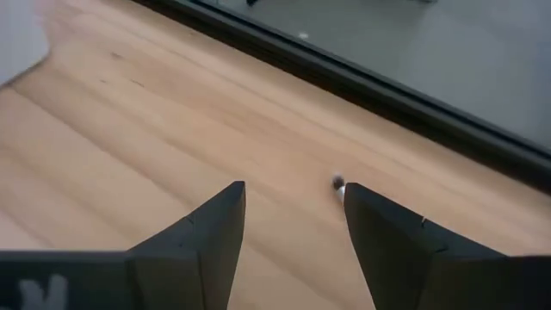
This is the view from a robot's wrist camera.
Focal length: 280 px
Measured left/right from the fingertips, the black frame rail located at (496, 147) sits 5.5 inches to the right.
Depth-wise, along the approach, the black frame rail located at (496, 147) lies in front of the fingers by 3.2 inches.
